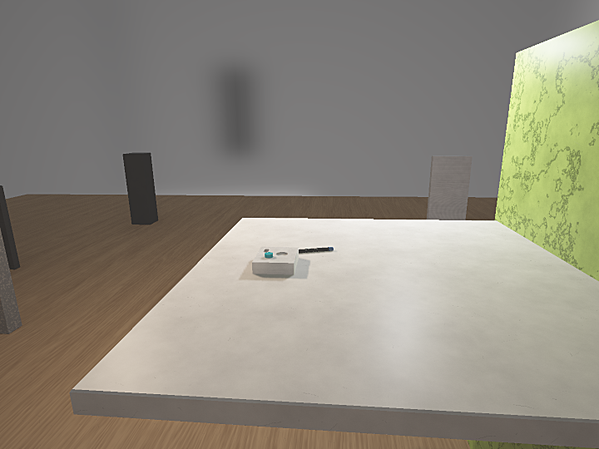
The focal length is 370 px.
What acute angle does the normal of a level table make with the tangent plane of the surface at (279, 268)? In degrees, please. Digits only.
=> 0
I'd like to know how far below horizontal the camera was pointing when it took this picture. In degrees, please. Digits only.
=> 15
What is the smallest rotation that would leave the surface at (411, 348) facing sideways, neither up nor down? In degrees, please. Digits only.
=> 90
